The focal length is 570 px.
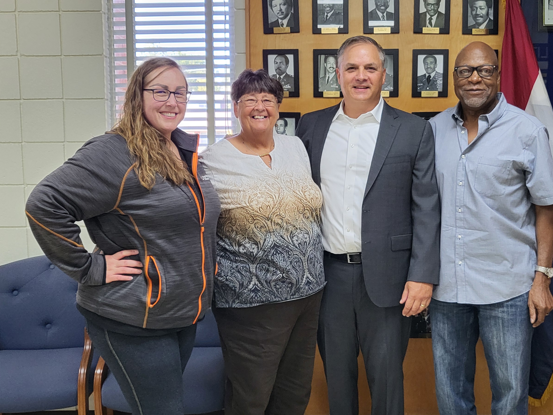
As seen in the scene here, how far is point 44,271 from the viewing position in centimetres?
290

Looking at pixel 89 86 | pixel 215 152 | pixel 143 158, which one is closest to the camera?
pixel 143 158

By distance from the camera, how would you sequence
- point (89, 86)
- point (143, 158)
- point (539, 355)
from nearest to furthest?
point (143, 158) < point (539, 355) < point (89, 86)

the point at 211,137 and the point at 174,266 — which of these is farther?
the point at 211,137

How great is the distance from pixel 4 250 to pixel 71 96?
2.77ft

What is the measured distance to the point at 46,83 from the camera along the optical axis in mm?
2971

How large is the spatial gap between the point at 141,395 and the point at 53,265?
1214mm

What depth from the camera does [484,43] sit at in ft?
7.54

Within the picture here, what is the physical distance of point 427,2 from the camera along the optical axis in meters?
2.75

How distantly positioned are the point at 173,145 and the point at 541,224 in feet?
4.41

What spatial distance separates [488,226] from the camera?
2012 millimetres

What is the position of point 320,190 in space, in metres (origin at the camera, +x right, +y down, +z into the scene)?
(0.17, -0.06, 2.14)

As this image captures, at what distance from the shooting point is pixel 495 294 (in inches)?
79.1

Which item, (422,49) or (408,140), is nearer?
(408,140)

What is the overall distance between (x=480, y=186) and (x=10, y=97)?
2305 mm

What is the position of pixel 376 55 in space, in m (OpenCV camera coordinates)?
(0.38, -0.57, 2.13)

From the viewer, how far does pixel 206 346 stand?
273cm

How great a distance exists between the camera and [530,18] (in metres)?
2.70

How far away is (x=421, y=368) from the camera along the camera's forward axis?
284cm

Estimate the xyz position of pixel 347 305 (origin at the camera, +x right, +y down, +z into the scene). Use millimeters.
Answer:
(278, 383, 2193)

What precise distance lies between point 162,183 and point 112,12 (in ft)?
5.21

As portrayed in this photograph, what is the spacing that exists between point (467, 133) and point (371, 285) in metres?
0.69

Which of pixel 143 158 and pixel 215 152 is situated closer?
pixel 143 158
